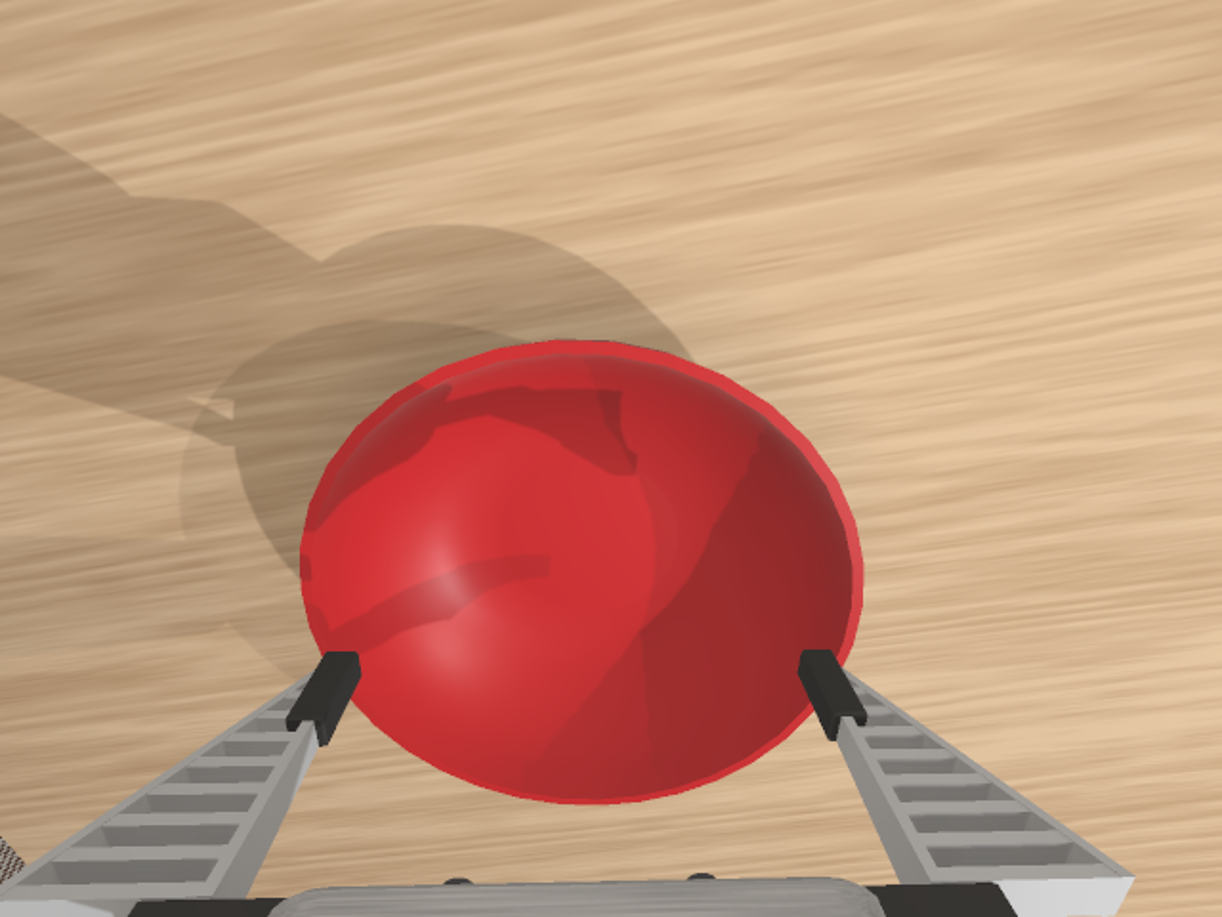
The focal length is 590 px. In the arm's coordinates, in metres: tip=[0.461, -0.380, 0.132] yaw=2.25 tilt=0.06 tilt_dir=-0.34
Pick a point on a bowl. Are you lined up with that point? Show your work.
Bowl: pixel (581, 572)
Spot straight below the gripper: (593, 531)
Error right in the picture ≈ -0.003 m
Error up in the picture ≈ -0.017 m
Picture right, in the arm's axes = (cos(yaw), sin(yaw)) = (cos(2.25), sin(2.25)) = (-0.628, 0.778)
Picture up, in the arm's axes = (-sin(yaw), cos(yaw)) = (-0.778, -0.628)
Move = error right · picture right + error up · picture up = -0.003 · (-0.628, 0.778) + (-0.017) · (-0.778, -0.628) = (0.015, 0.008) m
New position = tip + move = (0.461, -0.380) + (0.015, 0.008) = (0.476, -0.372) m
Distance to move = √(0.015² + 0.008²) = 0.017 m
Lined up (within 0.02 m)? 0.017 < 0.02, so yes
